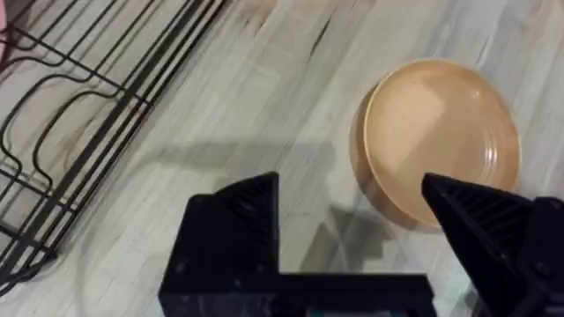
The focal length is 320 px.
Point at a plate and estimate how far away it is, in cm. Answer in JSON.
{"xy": [437, 132], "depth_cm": 35.1}
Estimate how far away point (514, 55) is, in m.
0.389
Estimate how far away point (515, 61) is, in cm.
38.8
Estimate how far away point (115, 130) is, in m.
0.298
